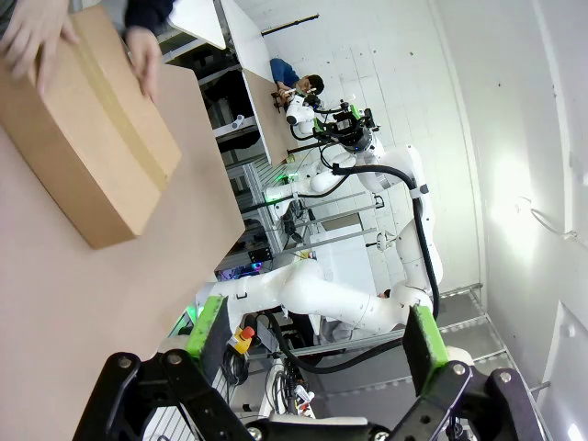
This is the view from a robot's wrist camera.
Q: Of pixel (251, 412) and pixel (558, 378), is the latter farther from the camera? (Y/N)
A: Y
Q: Identify the one closer to the camera: pixel (37, 243) or pixel (252, 257).
A: Pixel (37, 243)
Q: From where this photo was taken, how far away is pixel (283, 73)?
A: 2.63 m
Q: Can you tell how far pixel (466, 83) is from the camera?
A: 2.71 m
Q: Between pixel (338, 404) and pixel (466, 83), how far is it?
A: 3.44 m
Q: What is the true 3D distance from pixel (251, 412) to pixel (558, 378)?
A: 2.58 m
Q: Does pixel (338, 404) lie beyond 2 m of the camera? (Y/N)
A: Y
